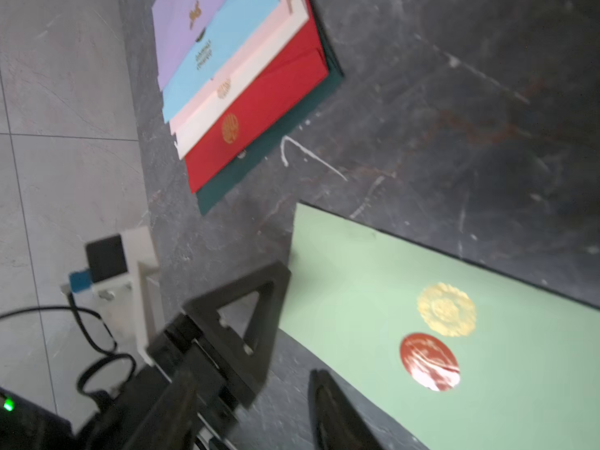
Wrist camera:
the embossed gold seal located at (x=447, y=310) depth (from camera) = 16.0 centimeters
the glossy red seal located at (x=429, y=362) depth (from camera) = 17.1 centimeters
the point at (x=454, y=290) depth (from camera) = 15.7 centimeters
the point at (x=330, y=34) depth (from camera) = 18.3 centimeters
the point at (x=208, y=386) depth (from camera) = 14.5 centimeters
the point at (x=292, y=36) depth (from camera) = 19.5 centimeters
